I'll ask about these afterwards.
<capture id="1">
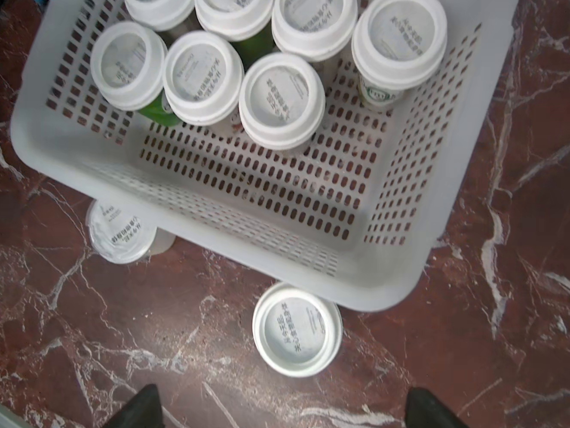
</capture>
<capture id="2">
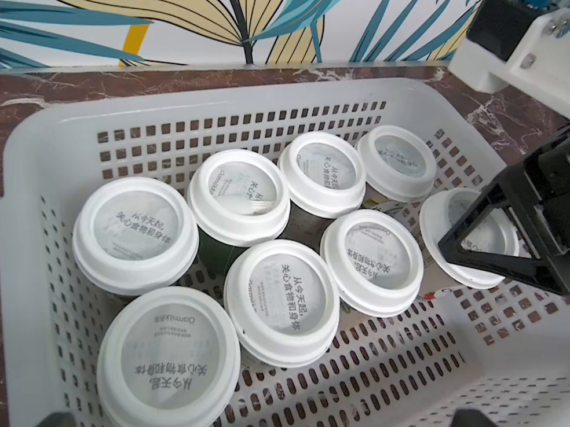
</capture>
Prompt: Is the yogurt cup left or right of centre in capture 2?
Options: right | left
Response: left

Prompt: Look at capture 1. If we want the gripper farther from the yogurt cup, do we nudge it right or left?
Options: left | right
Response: left

